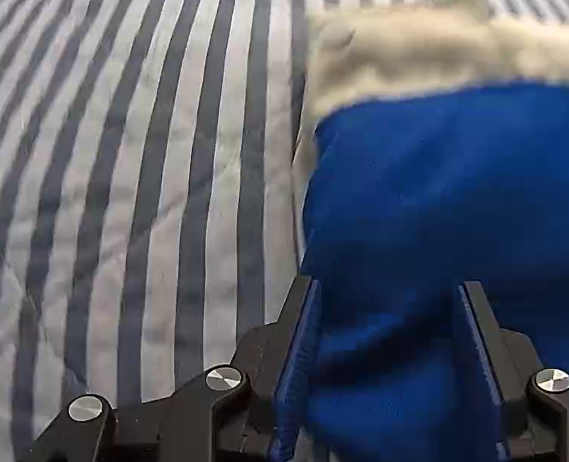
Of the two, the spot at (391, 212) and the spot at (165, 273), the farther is the spot at (165, 273).
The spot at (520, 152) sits 12 centimetres from the camera.
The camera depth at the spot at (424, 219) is 12 centimetres.
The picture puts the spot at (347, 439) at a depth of 11 centimetres.
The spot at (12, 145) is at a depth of 19 centimetres.
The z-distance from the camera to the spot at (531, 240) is 11 centimetres.
